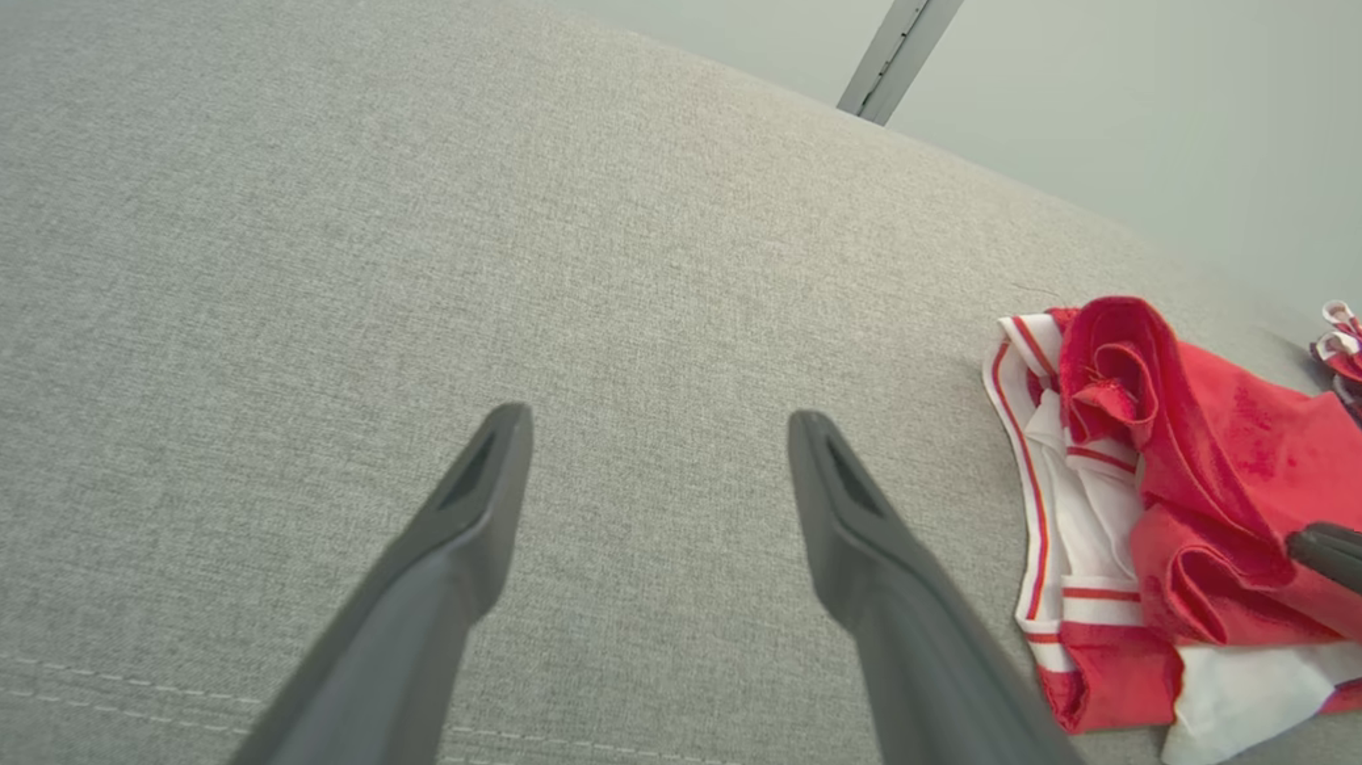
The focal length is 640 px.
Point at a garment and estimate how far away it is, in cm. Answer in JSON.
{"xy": [1231, 470], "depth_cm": 21.6}
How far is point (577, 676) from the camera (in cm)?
18.4
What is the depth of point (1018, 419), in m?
0.284
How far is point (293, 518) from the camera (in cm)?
17.7
